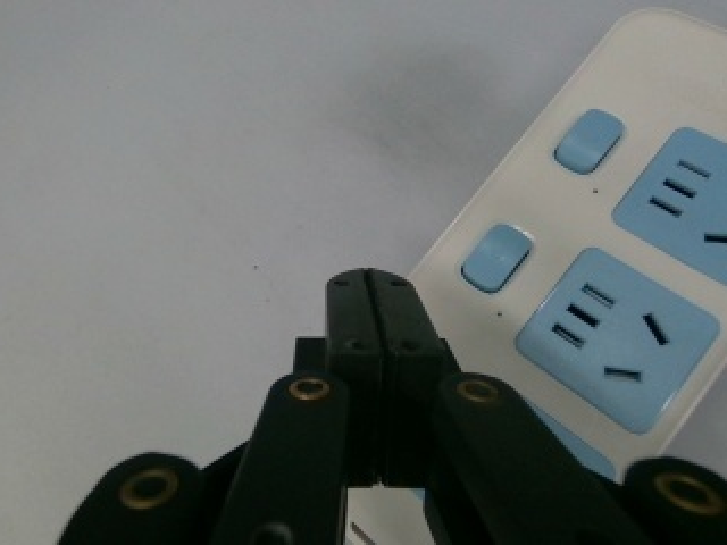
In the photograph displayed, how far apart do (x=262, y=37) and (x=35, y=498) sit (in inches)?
7.79

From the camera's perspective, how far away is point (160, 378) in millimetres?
166

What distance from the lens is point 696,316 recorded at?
0.12 meters

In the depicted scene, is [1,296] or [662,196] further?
[1,296]

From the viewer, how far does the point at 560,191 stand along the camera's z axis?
0.14 metres

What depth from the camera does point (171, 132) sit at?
19.8 centimetres

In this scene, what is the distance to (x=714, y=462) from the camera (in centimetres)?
13.9

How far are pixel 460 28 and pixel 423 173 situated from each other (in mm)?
64

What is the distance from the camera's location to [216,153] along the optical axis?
19.1 cm

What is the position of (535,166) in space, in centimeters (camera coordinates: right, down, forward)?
(4.7, -2.9, 14.1)

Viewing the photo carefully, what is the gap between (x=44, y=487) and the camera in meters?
0.16

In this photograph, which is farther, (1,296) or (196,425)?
(1,296)

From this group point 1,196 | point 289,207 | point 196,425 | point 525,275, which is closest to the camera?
point 525,275

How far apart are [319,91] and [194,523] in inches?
6.79

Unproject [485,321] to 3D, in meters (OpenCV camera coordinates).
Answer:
(0.030, 0.012, 0.129)

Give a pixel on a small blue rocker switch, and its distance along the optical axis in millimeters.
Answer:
[496,257], 133 millimeters

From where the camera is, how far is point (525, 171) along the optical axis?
14.1 centimetres

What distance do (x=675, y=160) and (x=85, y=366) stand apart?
0.20 metres
